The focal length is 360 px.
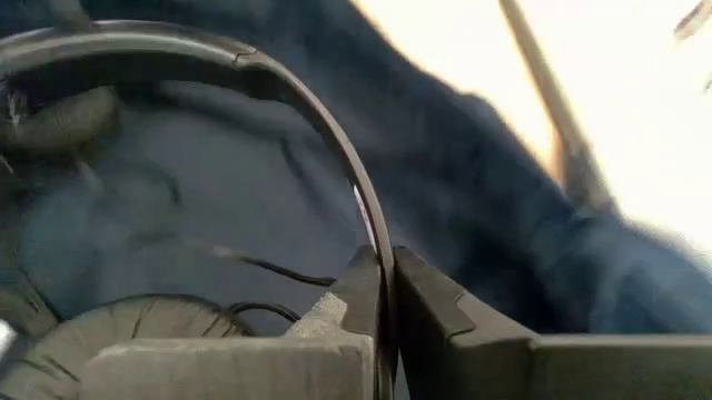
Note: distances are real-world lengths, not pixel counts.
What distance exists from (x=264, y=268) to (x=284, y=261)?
1.2cm

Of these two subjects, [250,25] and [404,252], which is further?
[250,25]

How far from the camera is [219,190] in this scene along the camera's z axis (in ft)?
0.76

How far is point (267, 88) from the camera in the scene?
116 mm

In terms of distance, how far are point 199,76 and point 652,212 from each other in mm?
340

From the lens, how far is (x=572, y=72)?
338mm

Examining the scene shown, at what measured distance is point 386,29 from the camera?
319 millimetres

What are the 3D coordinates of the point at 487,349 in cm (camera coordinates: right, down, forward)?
(1.7, 1.9, 4.6)

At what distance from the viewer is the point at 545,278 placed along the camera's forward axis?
0.712 feet

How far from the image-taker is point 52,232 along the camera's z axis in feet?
0.68

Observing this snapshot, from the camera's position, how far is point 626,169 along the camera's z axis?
0.30m

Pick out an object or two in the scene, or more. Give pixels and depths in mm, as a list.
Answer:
- thin headband (374, 227): 100 mm
- ear cup (68, 117): 216 mm

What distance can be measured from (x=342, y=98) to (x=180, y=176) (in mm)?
125

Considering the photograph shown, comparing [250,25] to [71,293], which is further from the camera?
[250,25]

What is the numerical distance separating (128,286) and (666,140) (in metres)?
0.45

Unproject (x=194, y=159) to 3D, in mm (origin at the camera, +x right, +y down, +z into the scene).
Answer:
(-104, -27, 237)

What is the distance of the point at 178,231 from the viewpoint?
21.8cm

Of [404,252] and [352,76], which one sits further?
[352,76]
